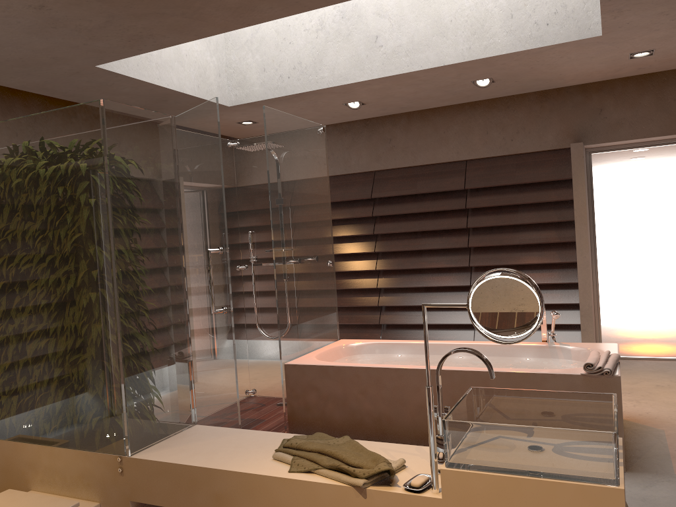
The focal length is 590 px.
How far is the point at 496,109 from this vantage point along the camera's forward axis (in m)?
5.61

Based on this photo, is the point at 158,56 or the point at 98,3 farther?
the point at 158,56

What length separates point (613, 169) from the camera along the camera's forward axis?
546 cm

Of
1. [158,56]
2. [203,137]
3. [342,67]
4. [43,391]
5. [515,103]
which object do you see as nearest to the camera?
[43,391]

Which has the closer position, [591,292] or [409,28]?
[409,28]

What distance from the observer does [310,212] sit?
4.34m

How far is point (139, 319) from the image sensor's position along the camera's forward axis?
203cm

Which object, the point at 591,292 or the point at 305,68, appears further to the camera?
the point at 591,292

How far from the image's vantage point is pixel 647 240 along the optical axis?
17.6ft

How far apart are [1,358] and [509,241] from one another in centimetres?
446

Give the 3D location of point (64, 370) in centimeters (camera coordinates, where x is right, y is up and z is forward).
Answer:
(-97, -42, 208)

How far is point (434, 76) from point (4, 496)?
3.83m

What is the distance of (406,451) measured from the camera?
185cm

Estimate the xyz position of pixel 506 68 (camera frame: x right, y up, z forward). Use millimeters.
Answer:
(1276, 1396, 4429)

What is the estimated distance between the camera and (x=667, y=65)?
464 centimetres

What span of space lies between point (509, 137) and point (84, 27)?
387cm

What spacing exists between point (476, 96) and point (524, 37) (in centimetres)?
129

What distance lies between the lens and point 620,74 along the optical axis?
189 inches

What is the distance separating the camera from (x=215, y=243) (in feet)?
12.0

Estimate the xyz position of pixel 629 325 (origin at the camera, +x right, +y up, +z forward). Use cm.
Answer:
(272, -68, 547)

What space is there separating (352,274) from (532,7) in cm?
326

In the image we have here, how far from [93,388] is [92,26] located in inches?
79.7

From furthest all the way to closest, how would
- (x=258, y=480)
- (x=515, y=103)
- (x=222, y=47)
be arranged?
(x=515, y=103) > (x=222, y=47) > (x=258, y=480)
